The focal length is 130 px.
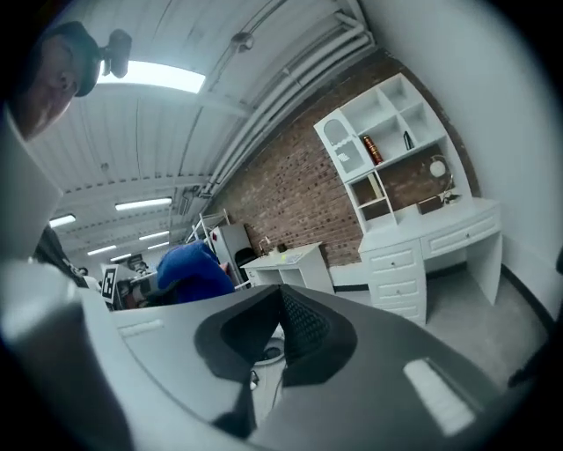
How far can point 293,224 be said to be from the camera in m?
1.985

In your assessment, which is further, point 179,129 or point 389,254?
point 179,129

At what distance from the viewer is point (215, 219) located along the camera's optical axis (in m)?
3.127

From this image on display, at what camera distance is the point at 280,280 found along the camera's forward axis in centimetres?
193.8

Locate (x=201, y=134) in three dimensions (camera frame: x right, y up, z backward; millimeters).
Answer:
(-1310, 1434, -1780)

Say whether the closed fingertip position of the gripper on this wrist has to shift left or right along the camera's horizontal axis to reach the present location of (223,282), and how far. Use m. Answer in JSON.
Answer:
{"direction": "left", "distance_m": 0.072}

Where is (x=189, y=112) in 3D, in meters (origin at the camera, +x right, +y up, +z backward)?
(-1.260, 1.496, -1.305)

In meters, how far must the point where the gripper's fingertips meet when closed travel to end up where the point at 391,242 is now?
0.935

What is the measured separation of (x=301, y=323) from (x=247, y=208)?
8.717 feet

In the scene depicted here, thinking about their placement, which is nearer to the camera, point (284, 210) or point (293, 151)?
point (293, 151)

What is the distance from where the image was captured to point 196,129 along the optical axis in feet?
5.413

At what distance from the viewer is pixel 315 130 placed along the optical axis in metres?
1.488

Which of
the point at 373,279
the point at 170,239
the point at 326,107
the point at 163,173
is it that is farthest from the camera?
the point at 170,239

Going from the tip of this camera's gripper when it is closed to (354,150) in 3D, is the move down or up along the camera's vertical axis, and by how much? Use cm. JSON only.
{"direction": "up", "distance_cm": 68.0}

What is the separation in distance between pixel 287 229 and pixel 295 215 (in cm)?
27.9

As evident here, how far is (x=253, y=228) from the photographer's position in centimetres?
261.0

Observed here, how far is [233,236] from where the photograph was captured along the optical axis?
2473mm

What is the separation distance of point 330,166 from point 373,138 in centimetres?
56.6

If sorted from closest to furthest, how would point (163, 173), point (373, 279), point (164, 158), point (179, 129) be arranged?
point (373, 279) → point (179, 129) → point (164, 158) → point (163, 173)

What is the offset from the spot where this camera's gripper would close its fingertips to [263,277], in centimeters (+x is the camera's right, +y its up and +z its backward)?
(-25.5, -77.4, -174.6)

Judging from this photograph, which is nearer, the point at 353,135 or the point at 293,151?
the point at 353,135

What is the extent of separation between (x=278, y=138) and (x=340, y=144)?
113.8 cm

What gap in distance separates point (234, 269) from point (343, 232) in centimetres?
189.6

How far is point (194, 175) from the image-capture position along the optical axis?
9.043 ft

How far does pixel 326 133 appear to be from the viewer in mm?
1124

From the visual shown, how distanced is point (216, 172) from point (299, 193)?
5.589 ft

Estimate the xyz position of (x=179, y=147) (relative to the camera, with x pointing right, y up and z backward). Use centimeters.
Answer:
(-176.6, 127.3, -179.4)
